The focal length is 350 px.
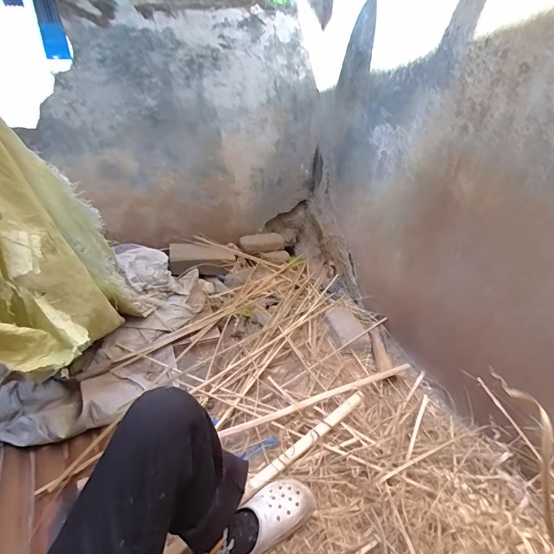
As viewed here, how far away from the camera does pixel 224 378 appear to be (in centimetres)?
109.3

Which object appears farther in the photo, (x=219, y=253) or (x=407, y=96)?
(x=219, y=253)

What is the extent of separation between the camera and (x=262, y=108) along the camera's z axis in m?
1.405

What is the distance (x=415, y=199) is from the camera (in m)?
1.051

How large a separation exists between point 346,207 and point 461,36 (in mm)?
700

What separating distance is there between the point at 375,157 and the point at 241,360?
0.805 metres

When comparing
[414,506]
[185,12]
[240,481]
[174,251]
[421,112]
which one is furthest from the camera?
[174,251]

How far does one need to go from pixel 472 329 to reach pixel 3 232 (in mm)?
1034

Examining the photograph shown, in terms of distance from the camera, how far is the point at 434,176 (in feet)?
3.166

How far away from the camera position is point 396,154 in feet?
3.559

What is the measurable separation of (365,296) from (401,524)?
79.4cm

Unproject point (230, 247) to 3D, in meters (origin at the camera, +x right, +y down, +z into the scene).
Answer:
(-0.216, -0.139, 1.639)

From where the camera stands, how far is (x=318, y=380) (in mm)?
1130

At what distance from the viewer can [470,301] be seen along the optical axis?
913 mm

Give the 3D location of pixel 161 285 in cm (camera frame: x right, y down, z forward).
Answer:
(-44.9, 3.3, 138.0)

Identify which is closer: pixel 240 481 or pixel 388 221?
pixel 240 481

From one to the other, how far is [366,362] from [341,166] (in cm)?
75.7

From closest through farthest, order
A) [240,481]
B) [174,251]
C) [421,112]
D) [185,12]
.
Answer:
[240,481] → [421,112] → [185,12] → [174,251]

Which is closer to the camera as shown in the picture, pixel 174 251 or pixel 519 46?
pixel 519 46

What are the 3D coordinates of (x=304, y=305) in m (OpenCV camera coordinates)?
(0.109, 0.112, 1.406)

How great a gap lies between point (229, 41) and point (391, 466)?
1.390 meters

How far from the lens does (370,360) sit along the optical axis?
1.205m

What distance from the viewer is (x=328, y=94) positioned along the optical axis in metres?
1.352
